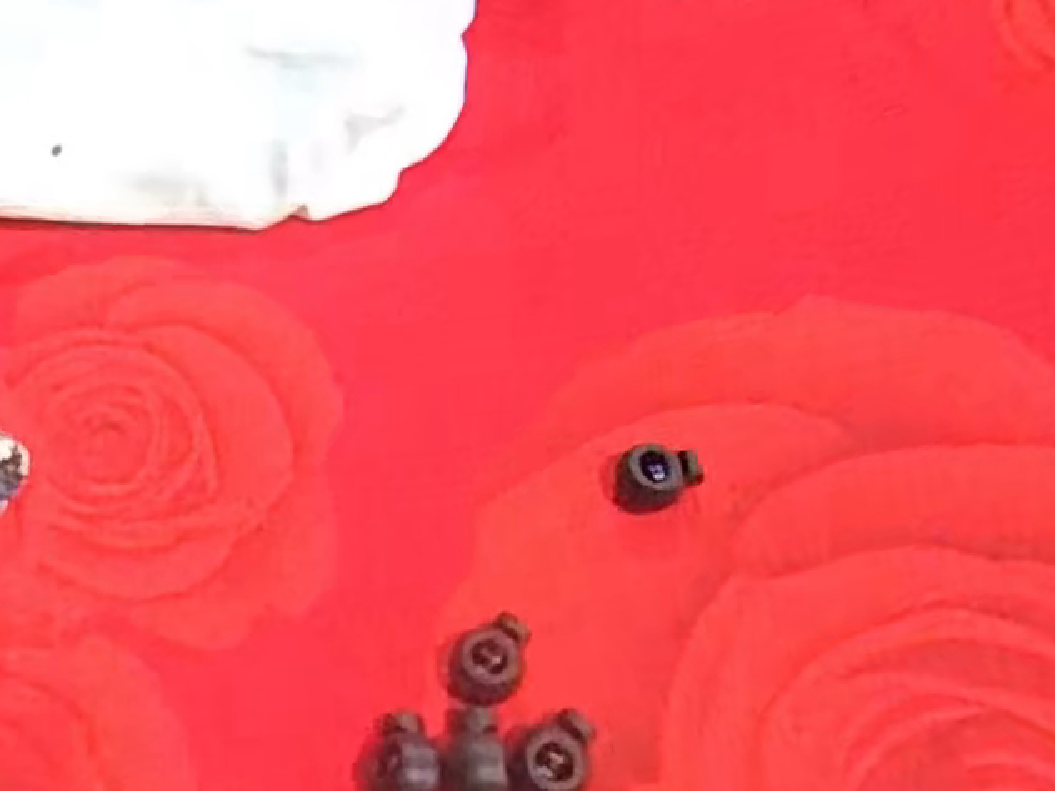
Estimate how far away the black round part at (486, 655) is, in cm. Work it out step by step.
Edges: (495, 618), (494, 708)
Real size: about 1.9 cm
Size in pixels = sqrt((495 - 494)^2 + (708 - 618)^2) = 90 px
Focal length: about 1220 px
Depth = focal length * real size / size in pixels = 1220 * 1.9 / 90 = 25.8 cm
